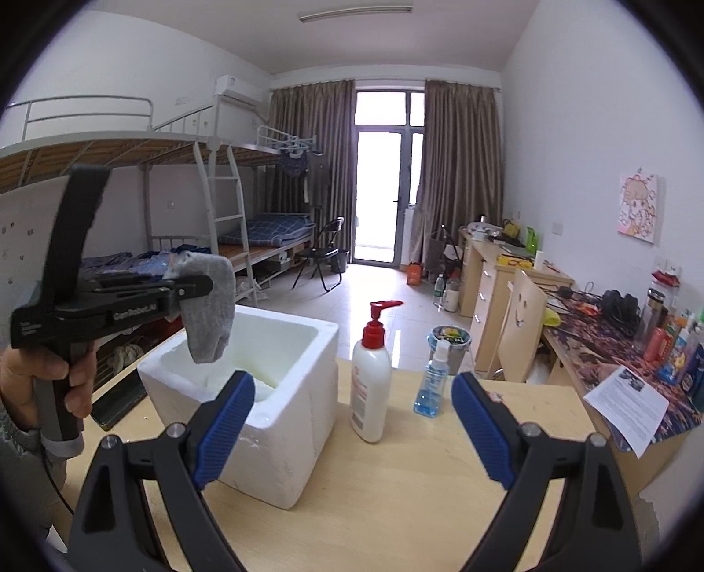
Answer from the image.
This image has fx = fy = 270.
Can the camera see the foam box right now? -> Yep.
I'd like the distance from the camera to the small blue spray bottle. In centimeters, please. Digits only. Don't guess: give 'n/a' if it isn't shown. -> 36.4
